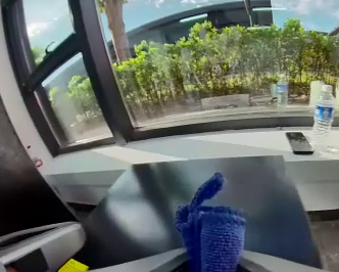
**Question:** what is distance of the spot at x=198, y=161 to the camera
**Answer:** It's 379 millimeters away.

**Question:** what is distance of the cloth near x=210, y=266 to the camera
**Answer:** It's 60 millimeters away.

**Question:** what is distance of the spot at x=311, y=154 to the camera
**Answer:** It's 389 millimeters away.

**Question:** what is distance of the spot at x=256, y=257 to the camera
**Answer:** It's 63 millimeters away.

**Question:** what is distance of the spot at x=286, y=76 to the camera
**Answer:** It's 636 millimeters away.

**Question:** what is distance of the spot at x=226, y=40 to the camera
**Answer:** It's 687 millimeters away.

